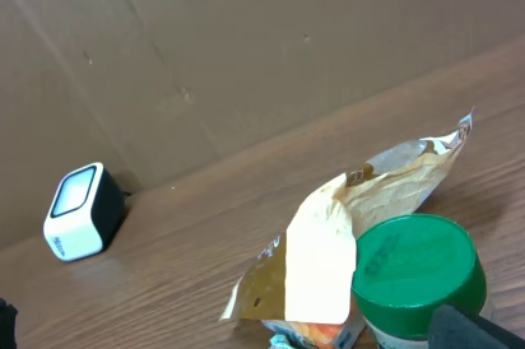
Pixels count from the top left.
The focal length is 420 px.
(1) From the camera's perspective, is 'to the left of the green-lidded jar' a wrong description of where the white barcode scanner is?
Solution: No
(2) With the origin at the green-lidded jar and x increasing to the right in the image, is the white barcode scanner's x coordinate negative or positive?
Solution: Negative
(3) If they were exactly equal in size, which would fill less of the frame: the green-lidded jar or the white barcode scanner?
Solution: The white barcode scanner
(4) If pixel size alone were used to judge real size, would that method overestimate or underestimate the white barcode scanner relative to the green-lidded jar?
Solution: Underestimate
